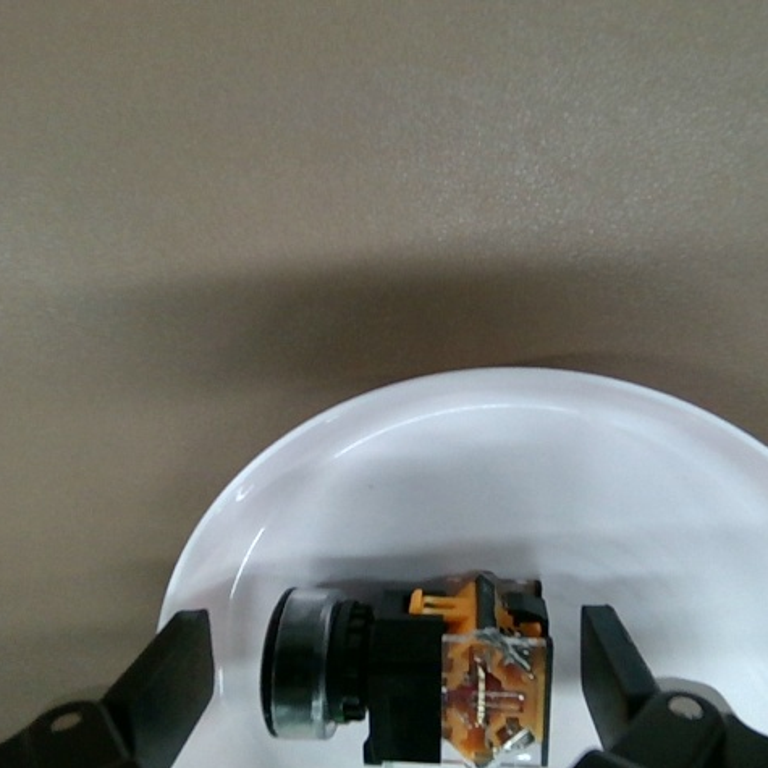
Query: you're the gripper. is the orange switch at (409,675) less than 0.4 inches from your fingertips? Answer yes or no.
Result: no
